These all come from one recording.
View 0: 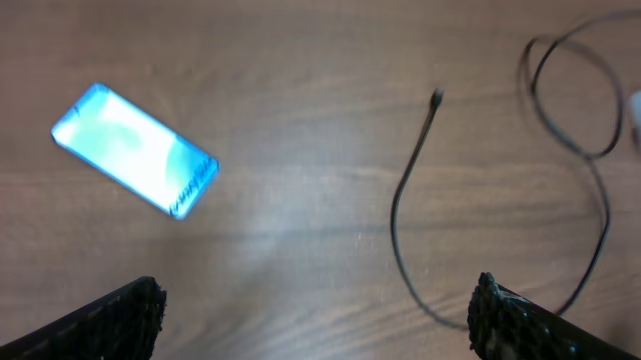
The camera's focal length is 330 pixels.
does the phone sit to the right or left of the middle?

left

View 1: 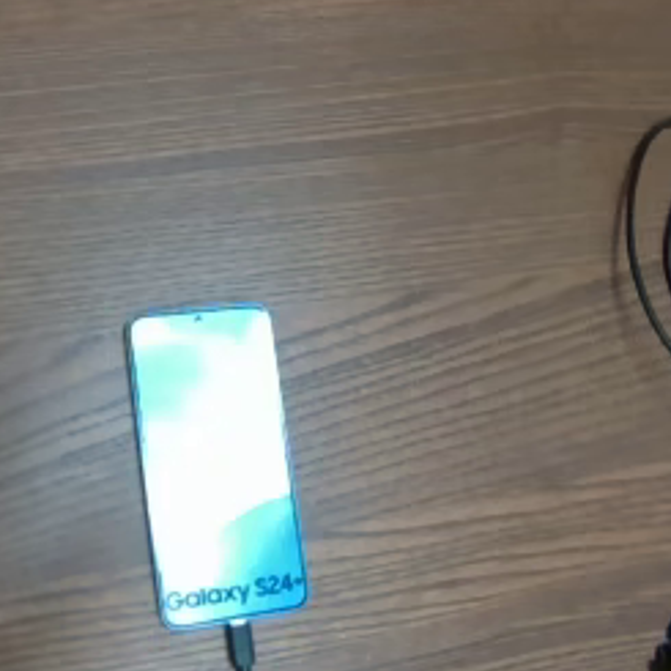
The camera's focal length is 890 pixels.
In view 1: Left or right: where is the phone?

left

